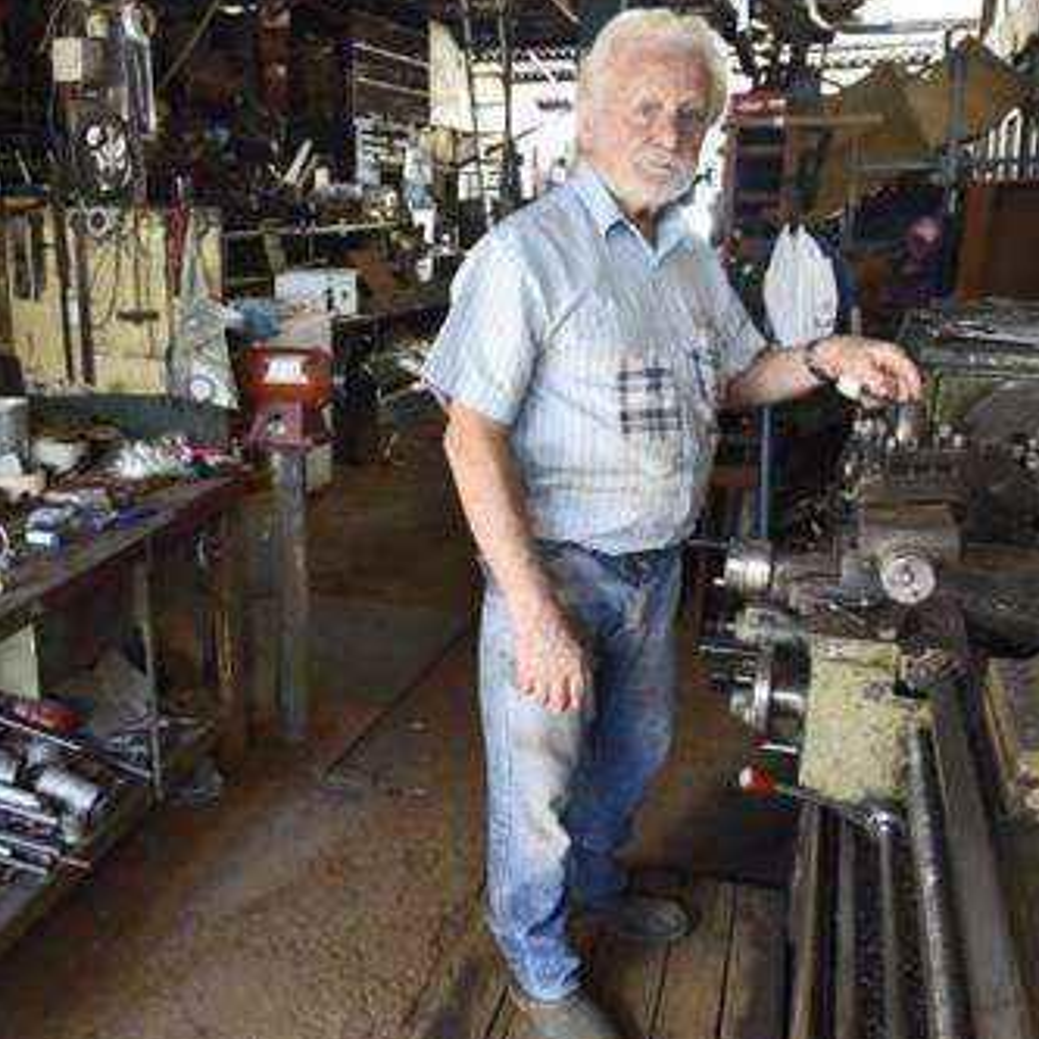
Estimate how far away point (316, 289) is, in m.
5.113
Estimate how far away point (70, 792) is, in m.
2.291
